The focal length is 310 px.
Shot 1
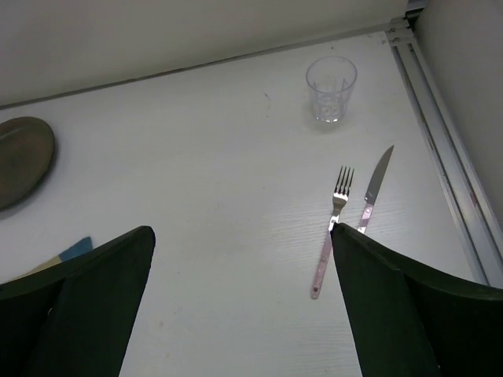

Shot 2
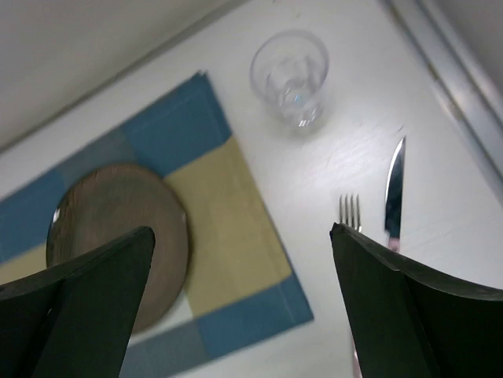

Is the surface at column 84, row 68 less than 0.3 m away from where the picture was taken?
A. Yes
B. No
B
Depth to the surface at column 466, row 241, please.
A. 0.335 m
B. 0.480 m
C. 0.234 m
A
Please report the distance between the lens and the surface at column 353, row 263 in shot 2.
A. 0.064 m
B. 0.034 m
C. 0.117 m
C
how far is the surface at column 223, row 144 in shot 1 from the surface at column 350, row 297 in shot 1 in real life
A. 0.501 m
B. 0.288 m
A
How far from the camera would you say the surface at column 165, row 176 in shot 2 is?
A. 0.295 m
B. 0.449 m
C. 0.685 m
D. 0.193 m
B
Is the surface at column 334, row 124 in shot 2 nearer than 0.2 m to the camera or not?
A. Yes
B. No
B
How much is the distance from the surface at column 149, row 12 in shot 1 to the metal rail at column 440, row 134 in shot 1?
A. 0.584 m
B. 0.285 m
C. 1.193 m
A
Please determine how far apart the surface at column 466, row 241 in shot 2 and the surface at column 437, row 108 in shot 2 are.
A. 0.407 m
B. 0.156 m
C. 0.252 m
B
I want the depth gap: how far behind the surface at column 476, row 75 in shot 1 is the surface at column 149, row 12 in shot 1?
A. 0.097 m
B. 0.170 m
A
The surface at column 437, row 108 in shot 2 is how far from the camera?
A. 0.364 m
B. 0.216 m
A
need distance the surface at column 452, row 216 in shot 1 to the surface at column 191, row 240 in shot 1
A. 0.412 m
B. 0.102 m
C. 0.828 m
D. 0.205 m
A
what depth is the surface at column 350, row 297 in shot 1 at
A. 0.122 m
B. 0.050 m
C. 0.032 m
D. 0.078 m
A
